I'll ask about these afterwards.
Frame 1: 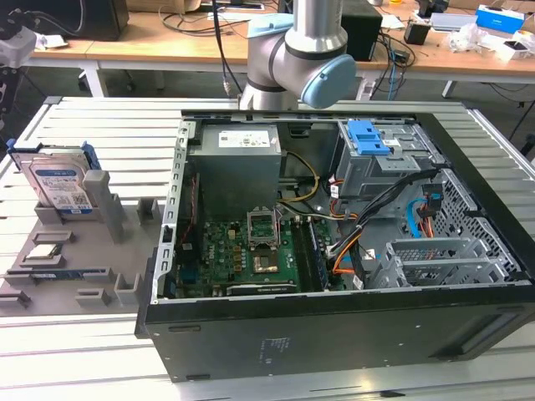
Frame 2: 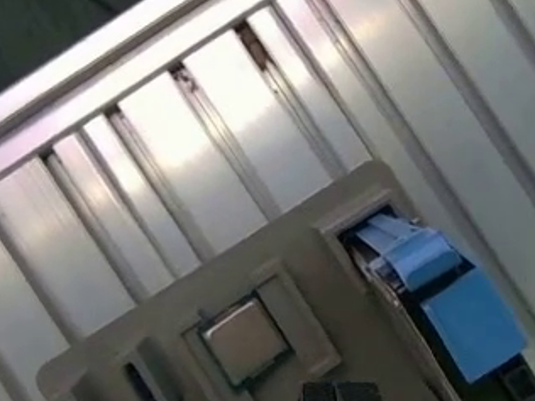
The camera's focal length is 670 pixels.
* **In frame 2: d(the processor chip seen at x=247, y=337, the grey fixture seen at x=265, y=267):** 3.5 cm.
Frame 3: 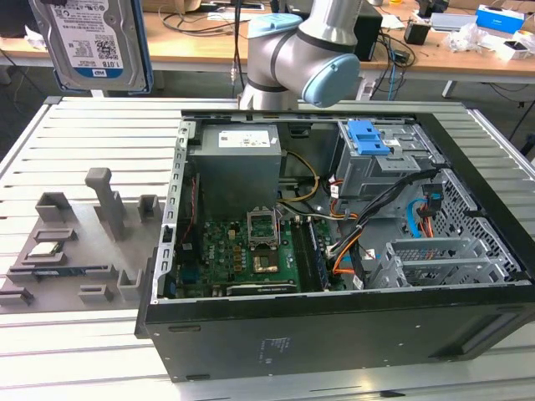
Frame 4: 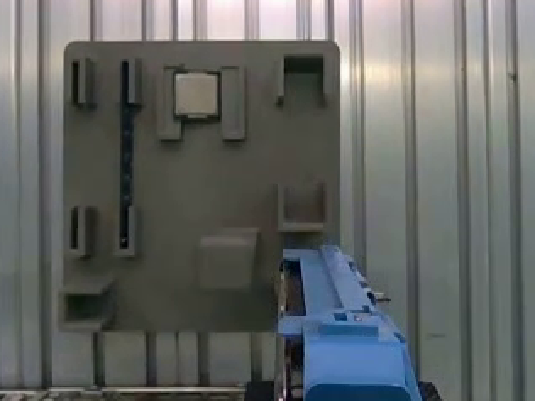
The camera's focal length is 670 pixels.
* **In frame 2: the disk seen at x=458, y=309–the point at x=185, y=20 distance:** 23.0 cm.
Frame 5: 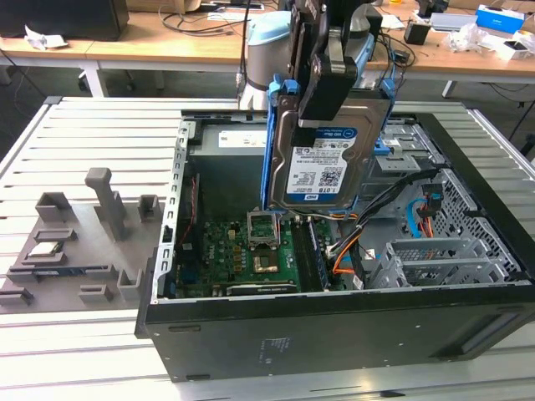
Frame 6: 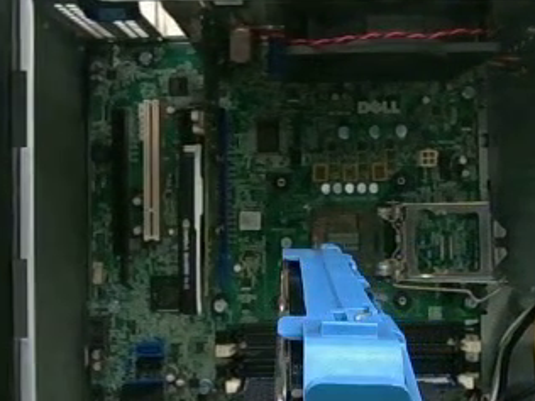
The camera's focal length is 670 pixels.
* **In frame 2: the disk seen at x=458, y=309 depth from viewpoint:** 18.7 cm.
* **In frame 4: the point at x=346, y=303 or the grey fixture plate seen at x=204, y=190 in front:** The point at x=346, y=303.
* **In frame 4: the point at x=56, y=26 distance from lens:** 51.3 cm.
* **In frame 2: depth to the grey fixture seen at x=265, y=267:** 33.1 cm.
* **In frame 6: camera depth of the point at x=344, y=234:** 41.8 cm.
